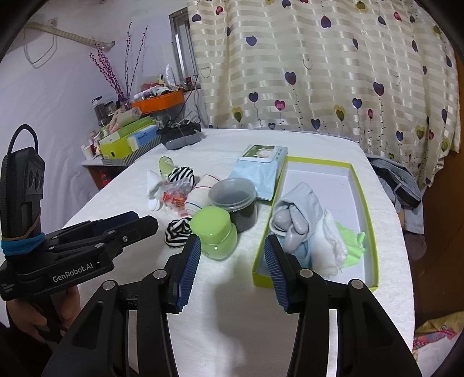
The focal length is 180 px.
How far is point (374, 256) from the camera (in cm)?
15.7
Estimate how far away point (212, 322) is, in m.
0.17
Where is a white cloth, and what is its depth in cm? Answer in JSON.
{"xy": [327, 248], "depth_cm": 17.4}
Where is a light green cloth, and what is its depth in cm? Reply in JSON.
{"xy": [353, 242], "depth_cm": 19.2}
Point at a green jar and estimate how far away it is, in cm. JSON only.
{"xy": [211, 224], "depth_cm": 21.3}
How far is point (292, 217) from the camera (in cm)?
18.5
